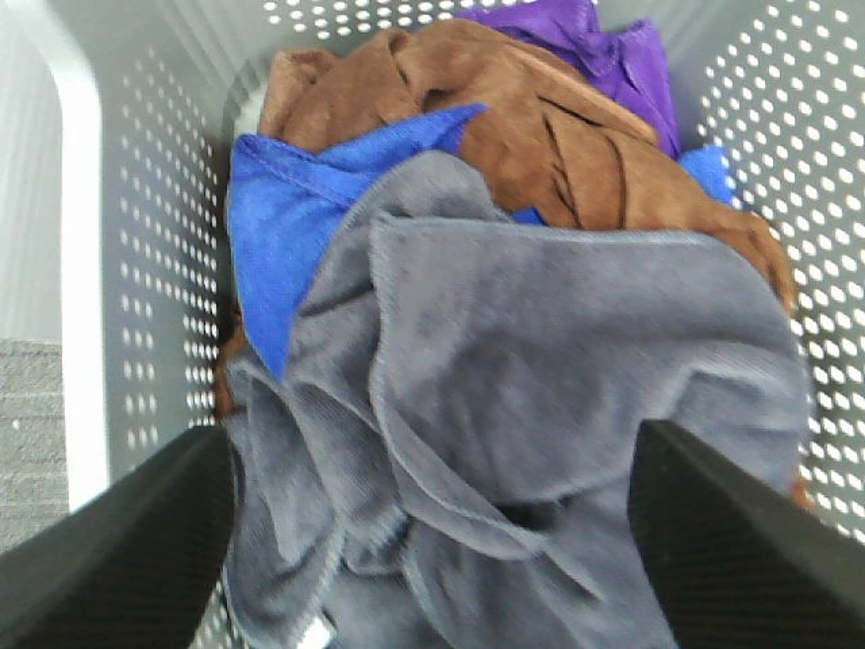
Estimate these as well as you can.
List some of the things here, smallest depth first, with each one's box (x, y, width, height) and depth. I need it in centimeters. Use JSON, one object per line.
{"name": "gray plastic basket", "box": [9, 0, 856, 542], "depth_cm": 24.4}
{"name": "gray cloth", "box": [227, 153, 581, 496], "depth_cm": 26.0}
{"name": "blue cloth", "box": [228, 104, 257, 275], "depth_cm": 28.0}
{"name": "brown cloth", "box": [214, 315, 33, 107], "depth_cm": 28.8}
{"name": "brown cloth", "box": [260, 20, 535, 290], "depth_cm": 29.6}
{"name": "blue cloth", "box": [512, 207, 34, 19], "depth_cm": 31.7}
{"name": "blue cloth", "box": [678, 145, 56, 59], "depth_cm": 32.1}
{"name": "purple cloth", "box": [460, 0, 221, 158], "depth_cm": 34.7}

